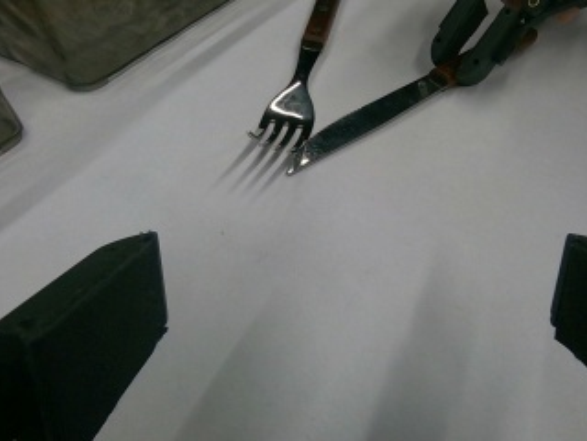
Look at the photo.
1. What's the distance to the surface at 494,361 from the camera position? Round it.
5 inches.
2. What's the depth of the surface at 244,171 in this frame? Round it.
7 inches.
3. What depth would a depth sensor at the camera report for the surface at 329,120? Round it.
7 inches.
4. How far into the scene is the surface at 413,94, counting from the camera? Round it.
8 inches.
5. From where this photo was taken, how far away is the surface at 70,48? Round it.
7 inches.
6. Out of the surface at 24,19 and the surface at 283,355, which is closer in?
The surface at 283,355.
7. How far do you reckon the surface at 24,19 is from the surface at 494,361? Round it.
9 inches.
